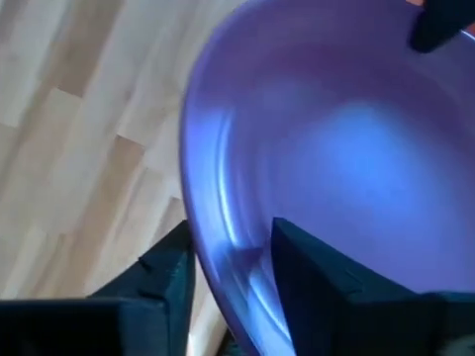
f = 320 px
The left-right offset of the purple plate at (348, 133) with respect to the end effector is 2.2 inches to the right.
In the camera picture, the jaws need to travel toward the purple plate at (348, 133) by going up.
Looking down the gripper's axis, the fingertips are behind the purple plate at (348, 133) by 2.1 inches.
